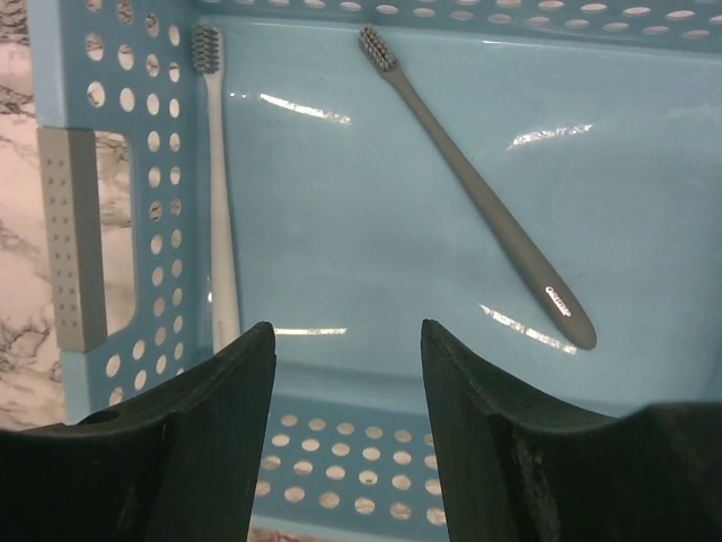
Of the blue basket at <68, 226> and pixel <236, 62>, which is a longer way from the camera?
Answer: pixel <236, 62>
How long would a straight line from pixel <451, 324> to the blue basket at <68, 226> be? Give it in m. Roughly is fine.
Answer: approximately 0.17 m
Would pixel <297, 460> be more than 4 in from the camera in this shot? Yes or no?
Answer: yes
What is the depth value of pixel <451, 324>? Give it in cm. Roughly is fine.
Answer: approximately 23 cm
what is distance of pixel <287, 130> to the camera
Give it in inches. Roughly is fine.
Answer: approximately 8 in
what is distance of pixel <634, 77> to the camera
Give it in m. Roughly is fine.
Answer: approximately 0.19 m
